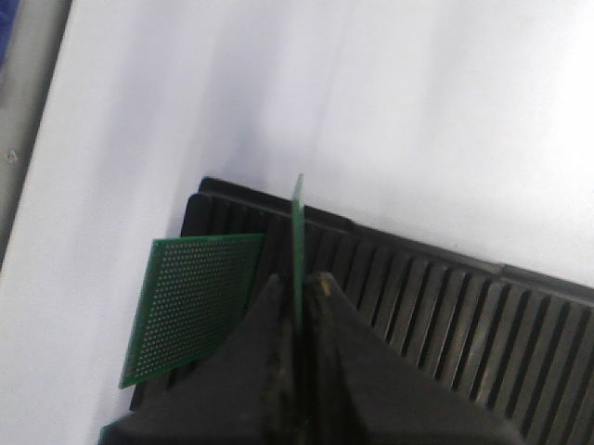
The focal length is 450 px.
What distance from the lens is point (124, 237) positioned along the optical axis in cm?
28.3

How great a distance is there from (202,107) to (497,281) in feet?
0.631

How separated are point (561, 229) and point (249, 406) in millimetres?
244

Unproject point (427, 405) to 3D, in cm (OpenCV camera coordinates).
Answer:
(1.7, 2.8, 6.2)

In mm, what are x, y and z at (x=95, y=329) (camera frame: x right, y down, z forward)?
(-125, 79, 282)

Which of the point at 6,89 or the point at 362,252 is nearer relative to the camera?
the point at 362,252

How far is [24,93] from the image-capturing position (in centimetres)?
27.5

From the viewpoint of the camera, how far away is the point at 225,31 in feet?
0.921

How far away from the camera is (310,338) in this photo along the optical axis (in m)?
0.100

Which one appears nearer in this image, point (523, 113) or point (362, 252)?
point (362, 252)

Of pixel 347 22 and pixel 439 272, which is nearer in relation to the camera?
pixel 439 272

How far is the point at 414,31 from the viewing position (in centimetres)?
26.7

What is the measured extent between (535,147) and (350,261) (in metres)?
0.124

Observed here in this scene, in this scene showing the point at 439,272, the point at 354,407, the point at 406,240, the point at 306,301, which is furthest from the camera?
the point at 406,240

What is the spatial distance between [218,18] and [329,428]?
26.1 cm

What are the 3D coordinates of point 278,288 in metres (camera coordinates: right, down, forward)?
(-0.005, 0.021, 0.112)

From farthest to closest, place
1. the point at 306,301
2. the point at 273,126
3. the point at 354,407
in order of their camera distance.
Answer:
1. the point at 273,126
2. the point at 306,301
3. the point at 354,407

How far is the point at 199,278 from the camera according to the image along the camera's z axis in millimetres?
200

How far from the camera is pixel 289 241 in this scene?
23.6 cm

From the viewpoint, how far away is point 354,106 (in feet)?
0.883

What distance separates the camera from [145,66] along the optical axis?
0.940 ft

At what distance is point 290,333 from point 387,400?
34 mm

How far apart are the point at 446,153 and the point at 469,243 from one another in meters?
0.052
